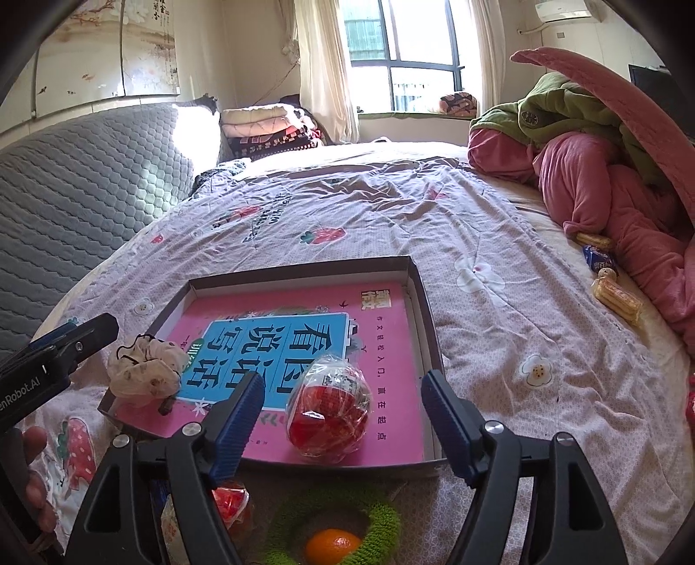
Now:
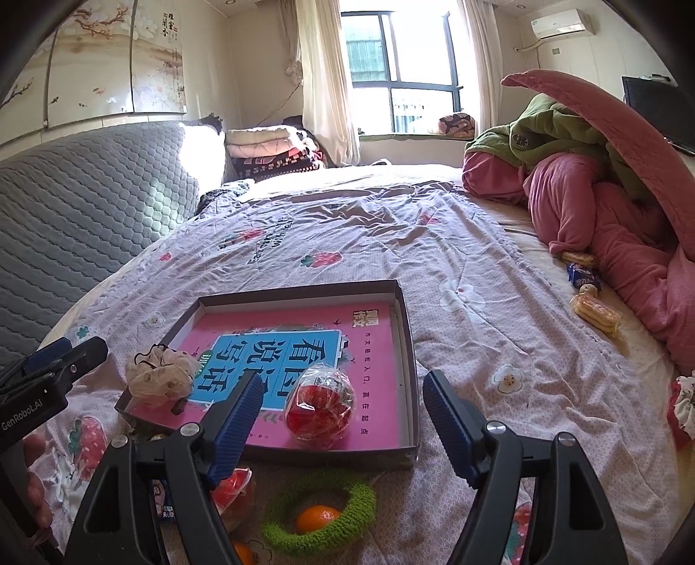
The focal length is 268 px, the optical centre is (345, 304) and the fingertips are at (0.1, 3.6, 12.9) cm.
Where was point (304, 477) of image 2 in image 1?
[312, 495]
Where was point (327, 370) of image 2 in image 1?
[337, 365]
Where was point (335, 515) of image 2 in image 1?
[352, 543]
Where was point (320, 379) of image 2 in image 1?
[329, 378]
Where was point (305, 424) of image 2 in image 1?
[312, 437]
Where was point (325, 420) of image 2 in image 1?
[338, 430]
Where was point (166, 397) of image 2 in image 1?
[152, 396]
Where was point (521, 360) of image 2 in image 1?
[548, 348]
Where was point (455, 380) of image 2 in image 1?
[483, 372]
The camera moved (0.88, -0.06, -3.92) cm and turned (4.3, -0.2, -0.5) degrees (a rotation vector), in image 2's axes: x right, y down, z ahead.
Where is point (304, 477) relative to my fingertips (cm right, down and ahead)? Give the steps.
Same point in image 1: (312, 495)
Lens distortion: too large to triangulate
Estimated depth ≈ 15.3 cm
Right of the camera ≈ -2.7 cm
Down from the camera ≈ 11.8 cm
Offset = (right, down, depth) − fingertips = (-2.7, 11.8, 15.3) − (0.1, 3.6, 12.9) = (-2.8, 8.2, 2.4) cm
Between the fingers? no
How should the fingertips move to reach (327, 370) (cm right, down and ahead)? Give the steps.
Same point in image 1: (337, 365)
Lens distortion: too large to triangulate
Estimated depth ≈ 19.4 cm
Right of the camera = (x − centre x) × depth / focal length = (327 − 345) × 19.4 / 268 = -1.3 cm
Down from the camera = (y − centre y) × depth / focal length = (370 − 304) × 19.4 / 268 = 4.8 cm
Offset = (right, down, depth) − fingertips = (-1.3, 4.8, 19.4) − (0.1, 3.6, 12.9) = (-1.4, 1.2, 6.5) cm
Between the fingers? no
